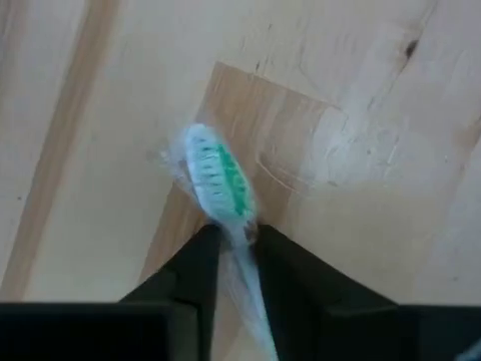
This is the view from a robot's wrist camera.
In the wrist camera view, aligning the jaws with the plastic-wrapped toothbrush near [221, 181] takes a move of 0.01 meters left and 0.02 meters up.
